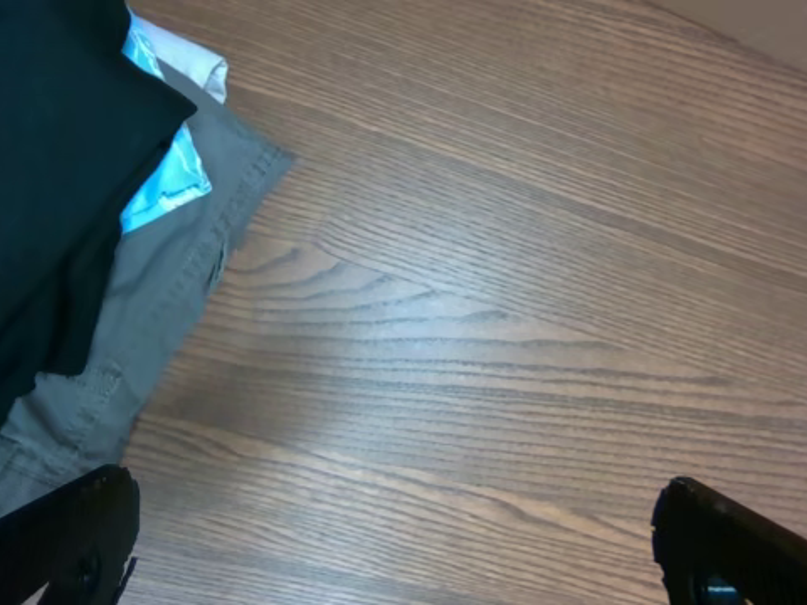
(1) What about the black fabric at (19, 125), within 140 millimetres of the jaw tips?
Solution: No
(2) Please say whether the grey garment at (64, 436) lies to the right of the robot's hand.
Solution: No
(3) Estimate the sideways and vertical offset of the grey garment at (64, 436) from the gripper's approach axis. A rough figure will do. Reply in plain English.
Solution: Shift 162 millimetres to the left and 100 millimetres down.
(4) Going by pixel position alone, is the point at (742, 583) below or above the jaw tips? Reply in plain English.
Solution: In the picture, the point at (742, 583) is below the jaw tips.
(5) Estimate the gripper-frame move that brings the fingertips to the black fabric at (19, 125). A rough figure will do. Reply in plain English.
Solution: The TCP reaches the black fabric at (19, 125) after a tool-frame translation of 148 millimetres to the left, 42 millimetres up and 148 millimetres forward.
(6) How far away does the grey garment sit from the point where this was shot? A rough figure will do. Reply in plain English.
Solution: 262 millimetres from the camera.
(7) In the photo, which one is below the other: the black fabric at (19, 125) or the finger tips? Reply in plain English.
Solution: In the photo, the finger tips are below the black fabric at (19, 125).
